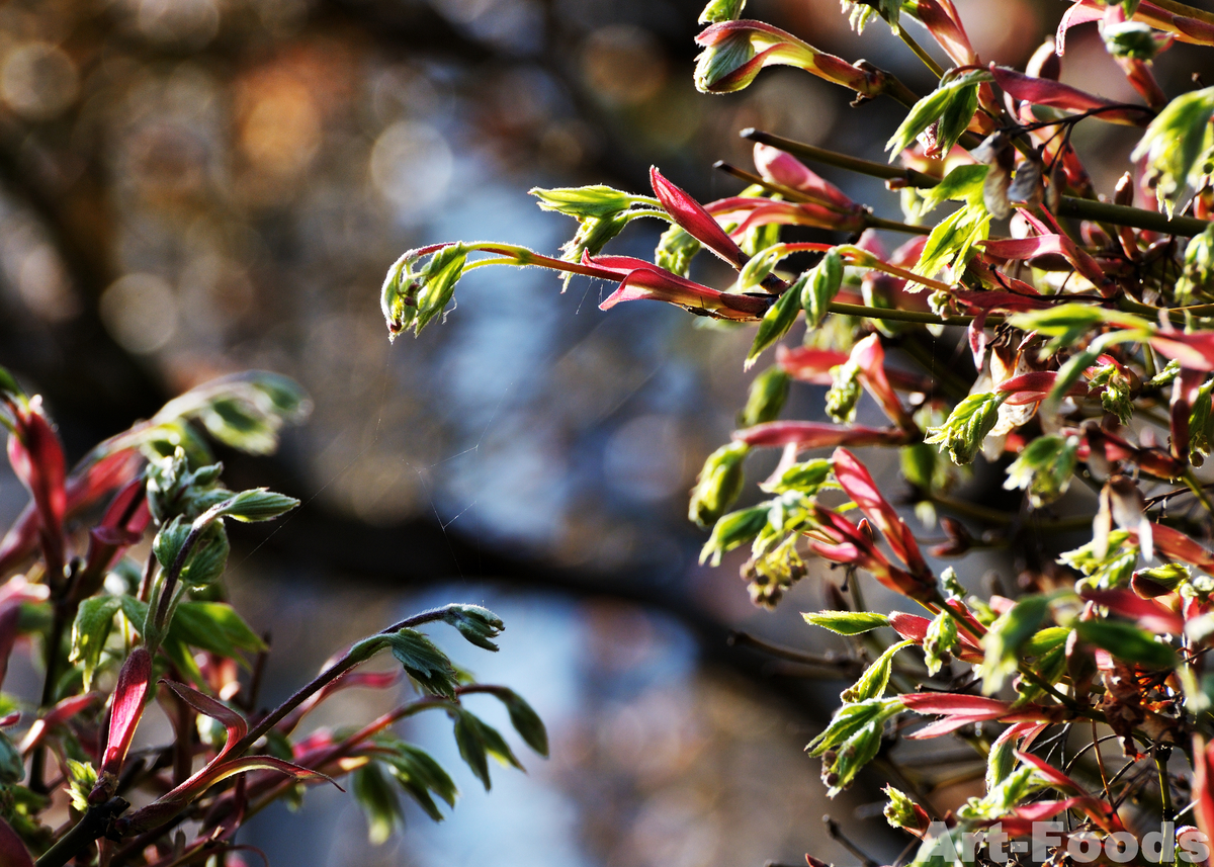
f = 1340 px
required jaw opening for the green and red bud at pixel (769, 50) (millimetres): 13
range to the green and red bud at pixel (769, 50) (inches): 10.6
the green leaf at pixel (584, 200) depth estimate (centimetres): 26.9
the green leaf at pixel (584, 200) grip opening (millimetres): 6
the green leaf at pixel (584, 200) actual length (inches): 0.9
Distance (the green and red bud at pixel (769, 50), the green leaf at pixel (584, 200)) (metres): 0.048
